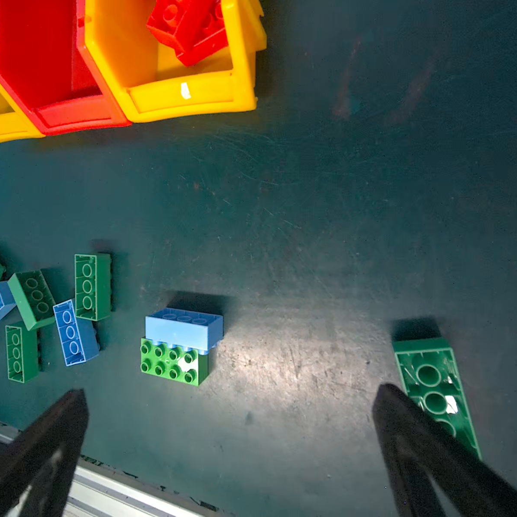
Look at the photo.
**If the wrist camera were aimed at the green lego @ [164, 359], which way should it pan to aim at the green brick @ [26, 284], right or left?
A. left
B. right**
A. left

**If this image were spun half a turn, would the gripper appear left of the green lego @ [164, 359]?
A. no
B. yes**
B. yes

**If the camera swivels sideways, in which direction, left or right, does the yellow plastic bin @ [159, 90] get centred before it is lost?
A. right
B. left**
B. left

